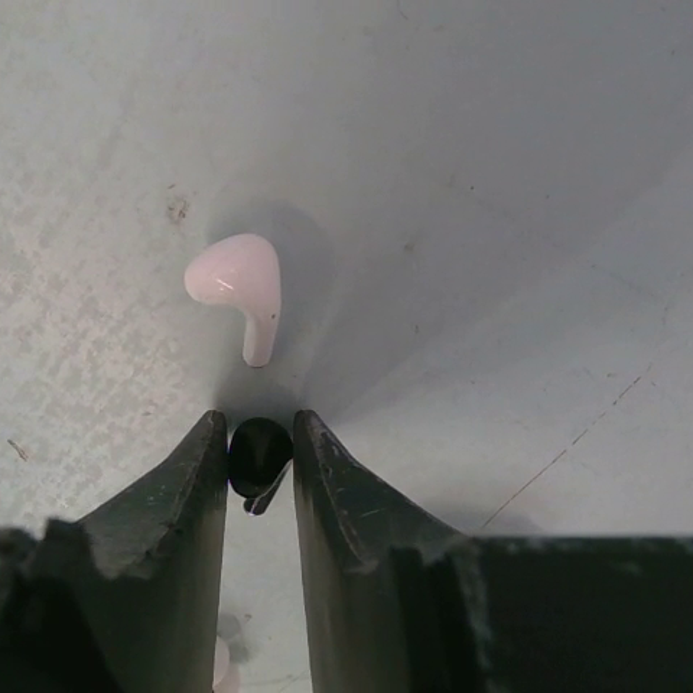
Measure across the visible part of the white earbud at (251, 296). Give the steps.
True size ≈ 2.1 cm
Opposite edges: (209, 245), (276, 325)
Size in pixels = √((276 − 209)² + (325 − 245)²) = 104 px
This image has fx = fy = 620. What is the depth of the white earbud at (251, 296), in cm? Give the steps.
Depth = focal length × true size / size in pixels = 620 × 2.1 / 104 = 12.5 cm
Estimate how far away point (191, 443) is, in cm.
11.9
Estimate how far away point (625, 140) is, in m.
0.114
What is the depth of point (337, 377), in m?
0.143
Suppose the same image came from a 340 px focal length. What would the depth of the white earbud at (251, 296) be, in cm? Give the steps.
Depth = focal length × true size / size in pixels = 340 × 2.1 / 104 = 6.9 cm
